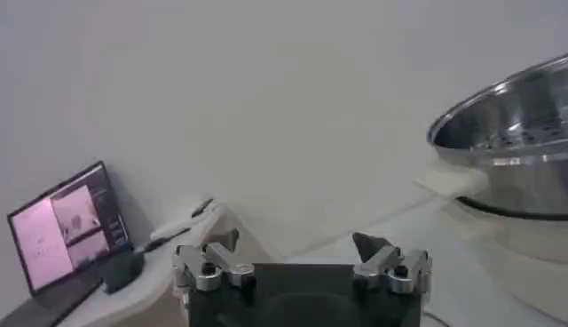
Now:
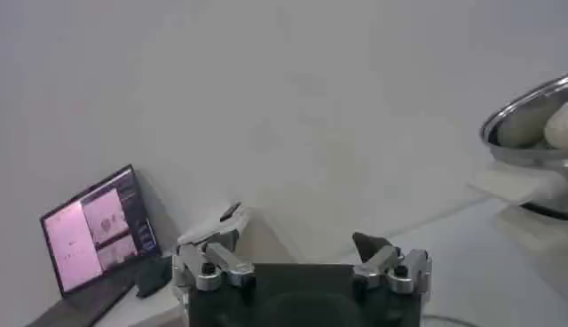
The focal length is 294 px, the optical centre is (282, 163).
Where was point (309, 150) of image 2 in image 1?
[279, 147]
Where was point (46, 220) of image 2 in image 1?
[13, 218]
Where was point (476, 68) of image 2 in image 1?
[434, 70]
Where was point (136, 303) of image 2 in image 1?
[103, 299]
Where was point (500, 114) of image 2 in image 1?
[447, 116]
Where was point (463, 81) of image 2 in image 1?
[423, 82]
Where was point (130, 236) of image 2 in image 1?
[101, 233]
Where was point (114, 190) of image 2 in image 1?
[84, 187]
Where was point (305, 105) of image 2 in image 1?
[275, 103]
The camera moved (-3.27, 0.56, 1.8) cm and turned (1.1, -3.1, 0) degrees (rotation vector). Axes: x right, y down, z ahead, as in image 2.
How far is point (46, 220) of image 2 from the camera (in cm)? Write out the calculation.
In image 1: (13, 218)
Lens distortion: small
Corrected for the turn = (13, 218) rotated by (-1.1, 3.1, 0) degrees = (40, 221)
Shift in x = 40 − 46 = -6 px, too small to triangulate
Estimated depth ≈ 86.9 cm
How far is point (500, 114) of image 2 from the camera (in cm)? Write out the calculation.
In image 1: (447, 116)
Lens distortion: small
Corrected for the turn = (447, 116) rotated by (-1.1, 3.1, 0) degrees = (468, 120)
Shift in x = 468 − 500 = -32 px
Pixels from centre = 468 − 282 = 186 px
Depth = (focal length × move right − pixels from centre × move ahead) / shift = (294 × (-3.27) − 186 × 1.8) / (-32) = (-961.38 − 334.8) / (-32) = -1296.18 / (-32) = 40.5 cm
